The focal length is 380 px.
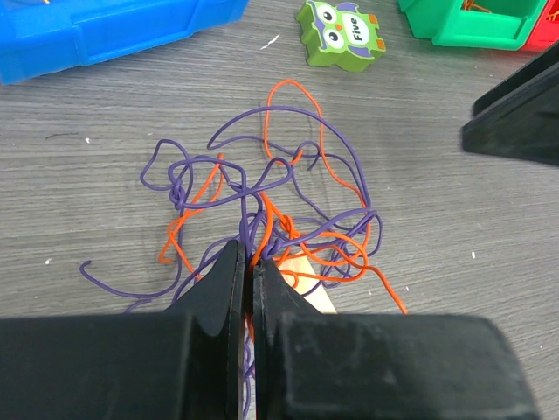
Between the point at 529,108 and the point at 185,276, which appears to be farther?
the point at 185,276

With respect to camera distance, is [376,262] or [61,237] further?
[376,262]

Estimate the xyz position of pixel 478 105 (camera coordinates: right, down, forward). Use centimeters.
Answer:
(12.9, -6.8, 25.1)

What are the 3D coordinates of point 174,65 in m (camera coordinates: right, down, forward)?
(-0.072, -0.099, 0.253)

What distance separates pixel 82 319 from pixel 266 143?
0.24 metres

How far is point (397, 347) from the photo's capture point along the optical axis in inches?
1.31

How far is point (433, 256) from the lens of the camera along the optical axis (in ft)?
1.00

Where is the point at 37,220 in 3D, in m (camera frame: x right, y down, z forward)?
(-0.130, 0.005, 0.193)

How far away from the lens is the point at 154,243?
0.710 feet

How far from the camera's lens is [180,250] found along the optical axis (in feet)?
0.71

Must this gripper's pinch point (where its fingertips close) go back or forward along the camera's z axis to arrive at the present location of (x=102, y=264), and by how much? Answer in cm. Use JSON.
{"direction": "forward", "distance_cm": 5.3}

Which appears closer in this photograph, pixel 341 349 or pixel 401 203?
pixel 341 349

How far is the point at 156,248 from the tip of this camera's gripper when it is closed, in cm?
9.0

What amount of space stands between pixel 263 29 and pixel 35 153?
190 millimetres

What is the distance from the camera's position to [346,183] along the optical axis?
28.5 cm

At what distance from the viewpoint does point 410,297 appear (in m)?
0.28

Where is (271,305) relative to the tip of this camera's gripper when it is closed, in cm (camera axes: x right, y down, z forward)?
(1.0, 0.3, -6.3)

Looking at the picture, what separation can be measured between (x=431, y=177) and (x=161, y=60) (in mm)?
235

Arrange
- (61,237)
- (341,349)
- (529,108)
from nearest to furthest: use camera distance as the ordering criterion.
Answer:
(341,349) < (529,108) < (61,237)

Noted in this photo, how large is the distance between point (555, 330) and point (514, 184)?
135 millimetres

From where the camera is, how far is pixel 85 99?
22.1 centimetres

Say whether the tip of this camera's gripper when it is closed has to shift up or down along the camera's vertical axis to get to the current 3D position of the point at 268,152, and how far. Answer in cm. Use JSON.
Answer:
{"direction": "up", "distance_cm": 5.9}

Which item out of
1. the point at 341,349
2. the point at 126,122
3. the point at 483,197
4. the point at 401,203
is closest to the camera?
the point at 341,349

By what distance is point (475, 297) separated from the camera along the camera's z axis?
0.31 metres

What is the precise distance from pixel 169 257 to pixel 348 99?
194mm

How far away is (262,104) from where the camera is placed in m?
0.28

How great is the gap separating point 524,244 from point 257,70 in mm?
287
